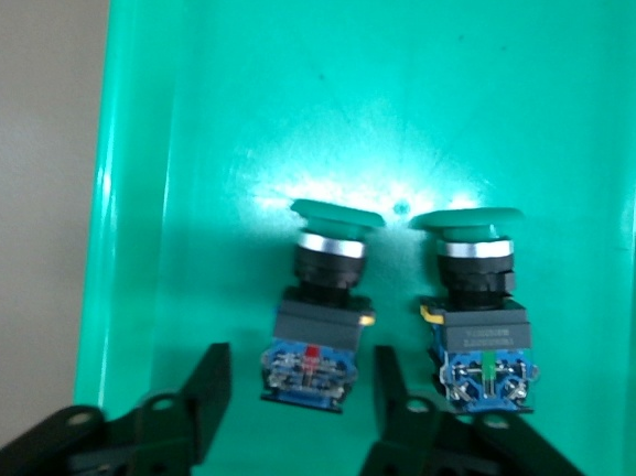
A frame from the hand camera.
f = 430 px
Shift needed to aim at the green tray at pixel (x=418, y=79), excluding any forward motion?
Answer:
Right: 50 millimeters, up: 116 millimeters.
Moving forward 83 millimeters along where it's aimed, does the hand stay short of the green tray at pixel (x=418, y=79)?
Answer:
No.
